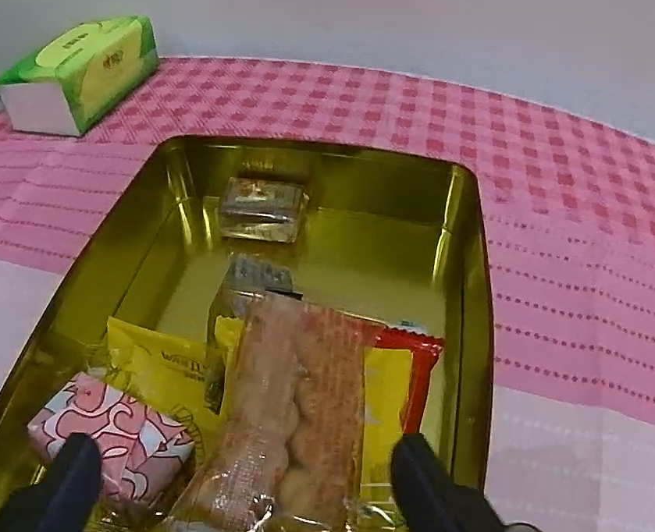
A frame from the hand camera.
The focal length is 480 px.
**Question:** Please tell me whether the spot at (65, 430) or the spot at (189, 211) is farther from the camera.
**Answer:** The spot at (189, 211).

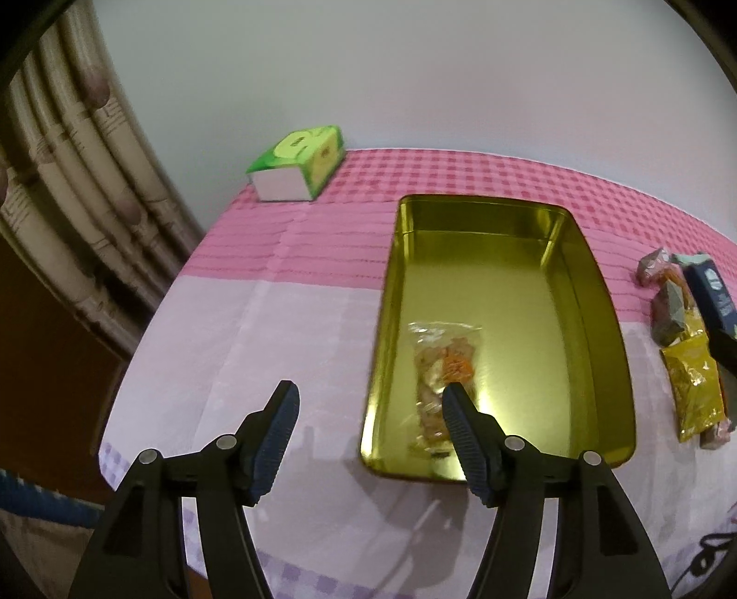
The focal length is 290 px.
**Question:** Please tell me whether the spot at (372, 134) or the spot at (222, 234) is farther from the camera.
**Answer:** The spot at (372, 134).

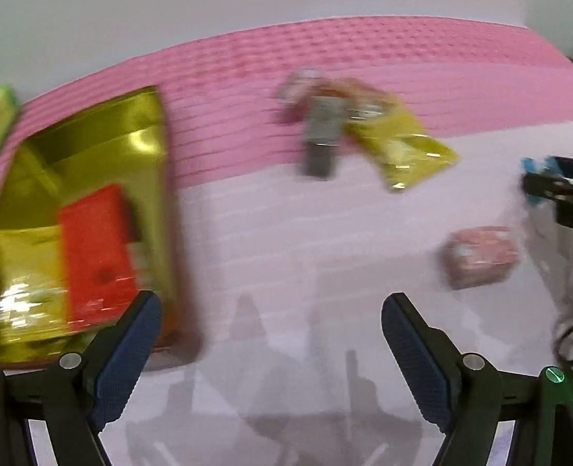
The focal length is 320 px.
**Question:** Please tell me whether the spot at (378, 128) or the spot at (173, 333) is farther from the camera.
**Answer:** The spot at (378, 128).

